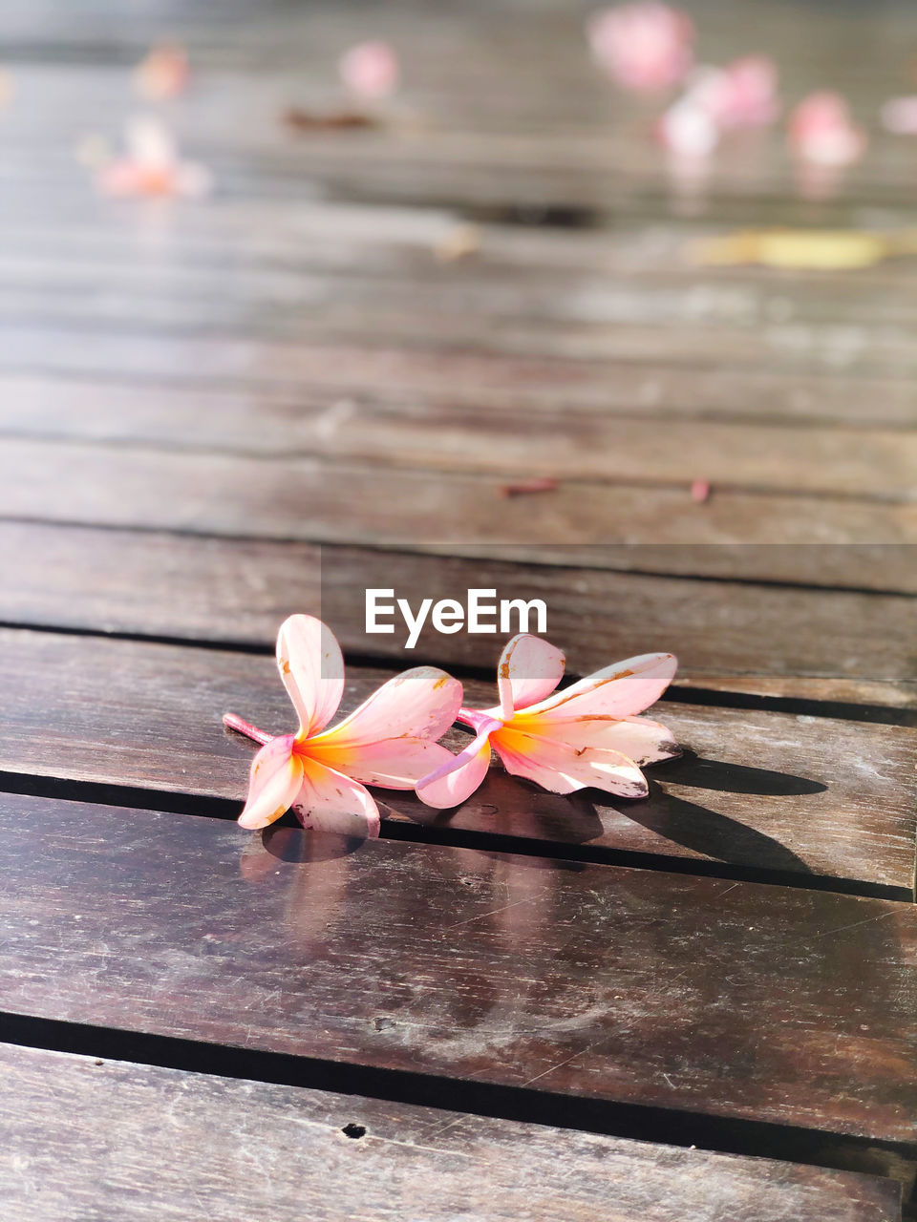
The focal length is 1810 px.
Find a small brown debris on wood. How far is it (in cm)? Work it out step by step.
Position in the image: (328, 120)
Edge pixels: (280, 118), (380, 123)
Size in pixels = √((380 − 280)² + (123 − 118)²) = 100 px
Actual size ≈ 7.0 cm
Distance from the camera = focal length × actual size / size in pixels = 1810 × 7.0 / 100 = 126.7 cm
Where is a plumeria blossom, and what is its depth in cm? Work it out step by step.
Position in the image: (562, 726)
Edge pixels: (419, 782), (673, 675)
Size in pixels = √((673 − 419)² + (782 − 675)²) = 276 px
Actual size ≈ 7.1 cm
Distance from the camera = focal length × actual size / size in pixels = 1810 × 7.1 / 276 = 46.6 cm
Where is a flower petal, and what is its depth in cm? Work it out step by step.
Position in the image: (612, 689)
Edge pixels: (524, 716), (677, 667)
Size in pixels = √((677 − 524)² + (716 − 667)²) = 161 px
Actual size ≈ 4.1 cm
Distance from the camera = focal length × actual size / size in pixels = 1810 × 4.1 / 161 = 46.1 cm
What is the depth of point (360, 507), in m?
0.64
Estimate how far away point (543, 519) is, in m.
0.63
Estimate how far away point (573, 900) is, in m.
0.44
